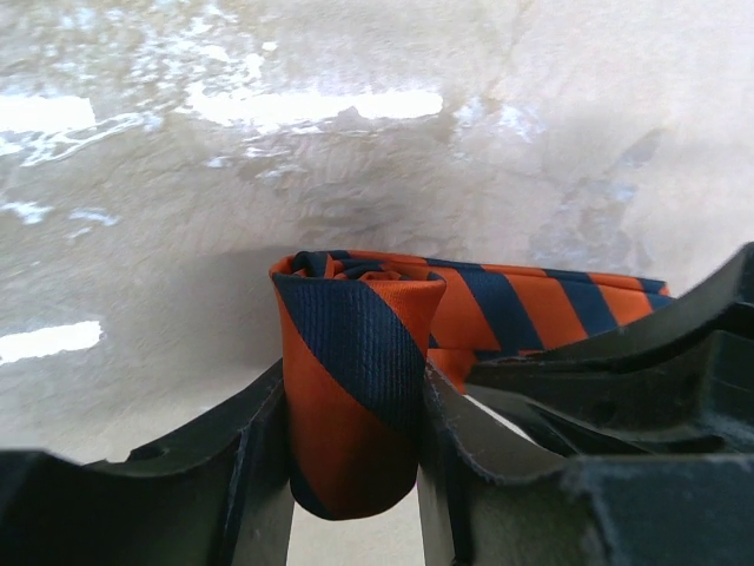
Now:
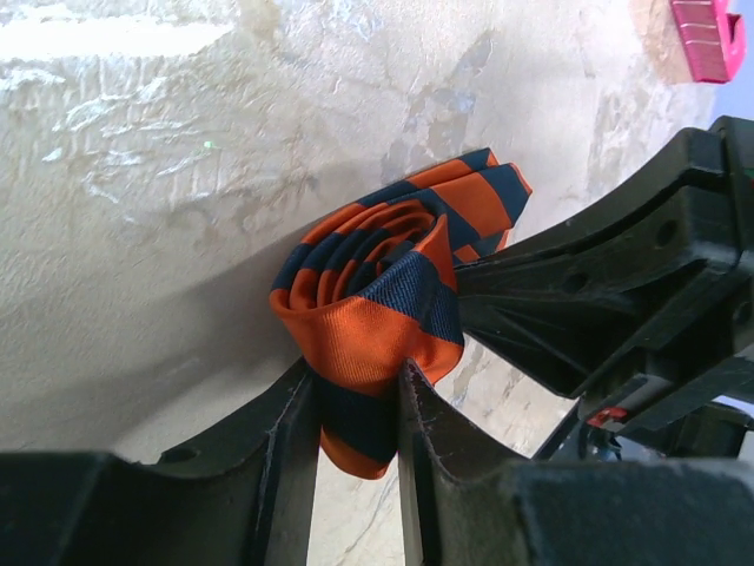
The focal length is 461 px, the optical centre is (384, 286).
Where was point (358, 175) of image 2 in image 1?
[506, 249]
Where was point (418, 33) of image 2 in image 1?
[580, 134]
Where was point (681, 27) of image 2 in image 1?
out of view
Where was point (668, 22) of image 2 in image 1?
out of view
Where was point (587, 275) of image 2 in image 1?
moved
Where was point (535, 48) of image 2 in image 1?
[714, 143]
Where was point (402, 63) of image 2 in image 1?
[560, 158]
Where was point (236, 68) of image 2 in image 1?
[419, 163]
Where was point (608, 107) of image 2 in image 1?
out of view
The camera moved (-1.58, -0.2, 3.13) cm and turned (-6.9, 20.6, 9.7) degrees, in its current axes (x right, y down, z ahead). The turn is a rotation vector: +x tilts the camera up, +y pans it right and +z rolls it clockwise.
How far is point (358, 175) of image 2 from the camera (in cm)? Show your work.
Same point in image 1: (506, 249)
Lens distortion: small
With the camera's turn undone = (506, 249) rotated by (6.9, -20.6, -9.7) degrees = (326, 188)
Shift in x = 326 - 358 = -32 px
Pixels from centre = 326 - 384 = -58 px
Depth = (focal length · move right - pixels from centre · move ahead) / shift = (461 · (-1.58) - (-58) · 3.13) / (-32) = (-728.38 - (-181.54)) / (-32) = -546.84 / (-32) = 17.1 cm
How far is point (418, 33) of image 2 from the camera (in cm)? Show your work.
Same point in image 1: (580, 134)
Lens distortion: small
With the camera's turn undone = (580, 134) rotated by (6.9, -20.6, -9.7) degrees = (377, 66)
Shift in x = 377 - 418 = -41 px
Pixels from centre = 377 - 384 = -7 px
Depth = (focal length · move right - pixels from centre · move ahead) / shift = (461 · (-1.58) - (-7) · 3.13) / (-41) = (-728.38 - (-21.91)) / (-41) = -706.47 / (-41) = 17.2 cm
